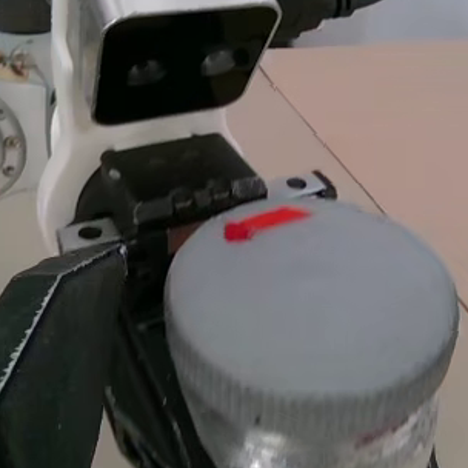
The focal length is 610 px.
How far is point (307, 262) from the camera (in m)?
0.10
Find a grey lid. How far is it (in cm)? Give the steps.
Position in the image: (308, 299)
Edges: (165, 288), (453, 347)
Span in pixels = sqrt((453 - 165)**2 + (347 - 288)**2) = 294 px
True span ~ 4.7 cm
Distance = focal length * true span / span in pixels = 610 * 4.7 / 294 = 9.8 cm
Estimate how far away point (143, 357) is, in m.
0.12
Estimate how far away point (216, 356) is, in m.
0.09
